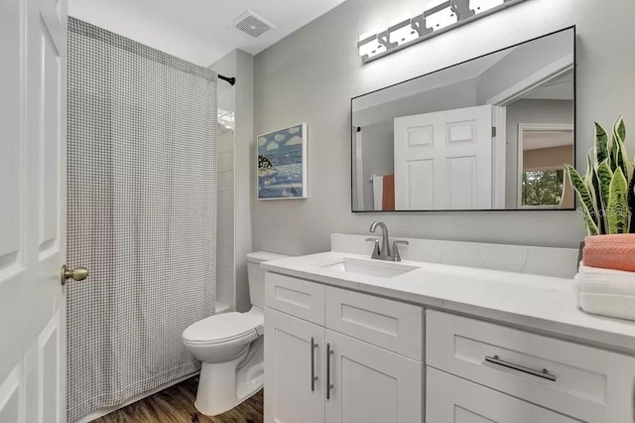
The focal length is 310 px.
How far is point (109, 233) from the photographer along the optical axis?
167 cm

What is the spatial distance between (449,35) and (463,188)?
0.74 meters

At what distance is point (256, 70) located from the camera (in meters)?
2.53

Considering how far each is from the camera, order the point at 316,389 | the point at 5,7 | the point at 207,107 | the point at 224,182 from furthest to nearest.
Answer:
the point at 224,182
the point at 207,107
the point at 316,389
the point at 5,7

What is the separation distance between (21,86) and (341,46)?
1716 millimetres

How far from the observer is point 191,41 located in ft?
7.70

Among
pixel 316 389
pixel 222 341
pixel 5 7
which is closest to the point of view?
pixel 5 7

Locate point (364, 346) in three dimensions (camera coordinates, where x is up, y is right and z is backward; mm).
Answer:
(-478, 168, -1091)

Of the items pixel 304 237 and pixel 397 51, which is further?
pixel 304 237

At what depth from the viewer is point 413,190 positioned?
62.1 inches

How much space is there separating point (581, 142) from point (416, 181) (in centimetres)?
65

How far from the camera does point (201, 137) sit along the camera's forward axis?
206 cm

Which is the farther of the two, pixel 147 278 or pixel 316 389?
pixel 147 278

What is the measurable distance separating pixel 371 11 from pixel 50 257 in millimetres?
1883

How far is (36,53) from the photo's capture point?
25.5 inches

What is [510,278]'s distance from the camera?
114 centimetres

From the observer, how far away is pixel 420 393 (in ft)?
3.11

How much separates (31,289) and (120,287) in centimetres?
124

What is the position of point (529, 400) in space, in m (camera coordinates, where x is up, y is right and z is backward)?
(-0.47, 0.53, -0.77)

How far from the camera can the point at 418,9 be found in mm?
1555

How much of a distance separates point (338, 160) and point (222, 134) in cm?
113

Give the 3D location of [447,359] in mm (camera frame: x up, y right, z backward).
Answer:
(-431, 379, -891)

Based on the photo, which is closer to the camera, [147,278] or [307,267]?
[307,267]
